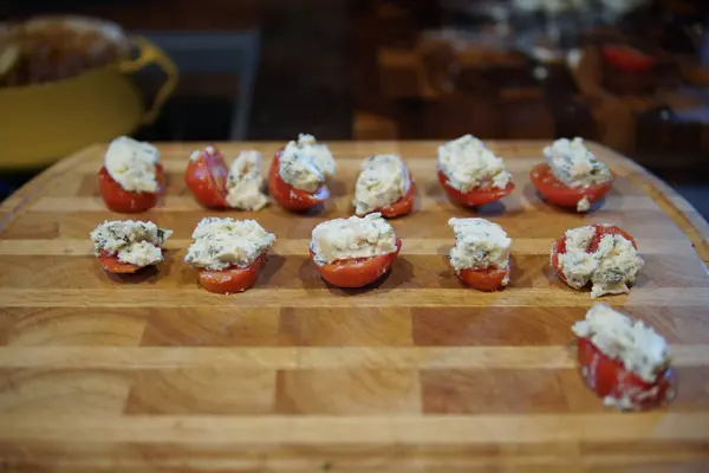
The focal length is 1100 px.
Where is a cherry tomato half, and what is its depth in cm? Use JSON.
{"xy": [622, 378], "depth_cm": 34.6}
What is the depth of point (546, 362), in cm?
36.3
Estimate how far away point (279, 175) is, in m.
0.42
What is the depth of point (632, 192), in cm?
44.6
